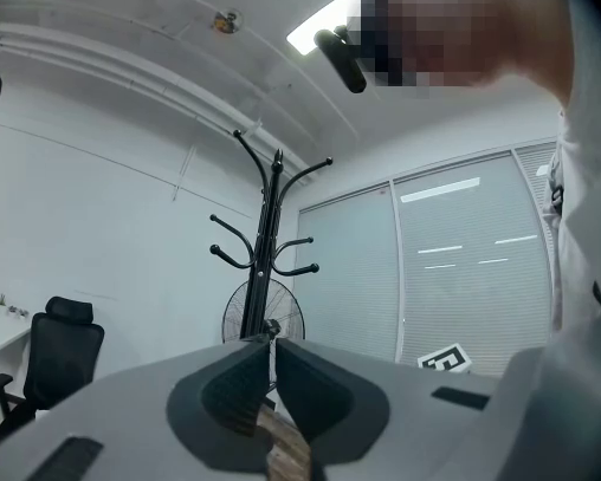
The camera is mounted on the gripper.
The black coat stand at (273, 209) — depth? 46 cm
Compute the norm of the vector from the surface at (258, 214) to the surface at (129, 241). 137 cm
The surface at (288, 174) or the surface at (170, 274): which one is nearer the camera? the surface at (170, 274)
For this image, determine the depth of the surface at (129, 241). 100 cm
Give the 3D distance separating the black coat stand at (273, 209) and the surface at (170, 274). 129 cm
Estimate the distance from the camera to the surface at (258, 214). 207 cm
In this picture, how far from the camera is the surface at (333, 252)? 173 cm
the surface at (199, 299) further than 80 cm from cam
(Y/N) Y
